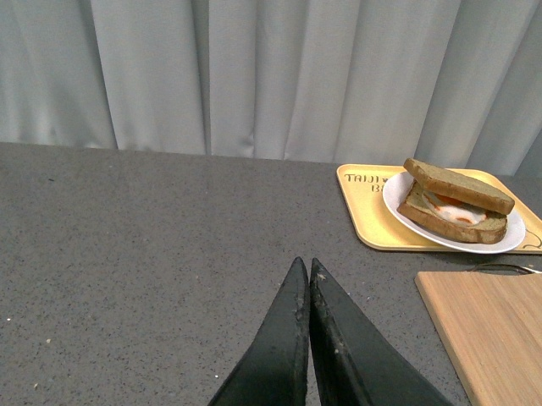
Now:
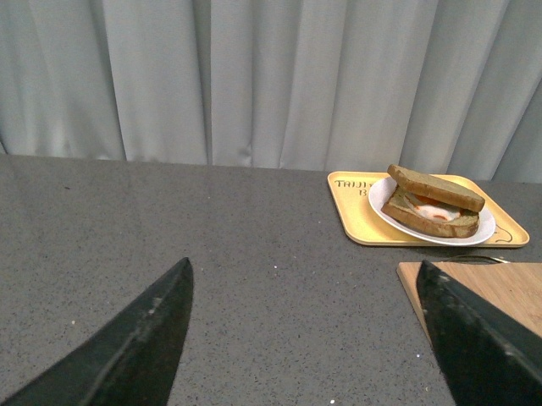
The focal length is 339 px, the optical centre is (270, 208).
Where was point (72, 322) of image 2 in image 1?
[47, 341]
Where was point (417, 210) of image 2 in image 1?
[437, 211]
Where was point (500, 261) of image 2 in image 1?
[531, 271]
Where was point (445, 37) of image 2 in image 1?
[475, 15]
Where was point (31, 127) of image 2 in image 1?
[13, 111]
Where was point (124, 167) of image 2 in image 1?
[114, 157]
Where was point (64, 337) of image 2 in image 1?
[36, 359]
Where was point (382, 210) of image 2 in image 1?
[398, 210]
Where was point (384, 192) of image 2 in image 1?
[400, 189]
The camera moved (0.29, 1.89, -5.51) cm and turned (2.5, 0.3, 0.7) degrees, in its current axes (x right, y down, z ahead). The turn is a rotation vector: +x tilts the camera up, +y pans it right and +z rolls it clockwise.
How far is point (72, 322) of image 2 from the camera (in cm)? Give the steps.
Same point in image 1: (47, 341)
Lens distortion: small
Corrected for the turn = (47, 341) rotated by (-2.5, -0.3, -0.7) degrees = (42, 362)
Shift in y = 362 − 322 = 40 px
Pixels from centre = 362 − 208 = 154 px
Depth = (focal length × move down − pixels from centre × move ahead) ÷ shift = (339 × 1.89 − 154 × (-5.51)) ÷ 40 = (640.71 − (-848.54)) ÷ 40 = 1489.25 ÷ 40 = 37.2 cm
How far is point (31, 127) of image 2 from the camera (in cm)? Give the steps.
Same point in image 1: (13, 111)
Lens distortion: small
Corrected for the turn = (13, 111) rotated by (-2.5, -0.3, -0.7) degrees = (12, 130)
Shift in x = 12 − 31 = -19 px
Pixels from centre = 12 − 270 = -258 px
Depth = (focal length × move right − pixels from centre × move ahead) ÷ shift = (339 × 0.29 − (-258) × (-5.51)) ÷ (-19) = (98.31 − 1421.58) ÷ (-19) = -1323.27 ÷ (-19) = 69.6 cm
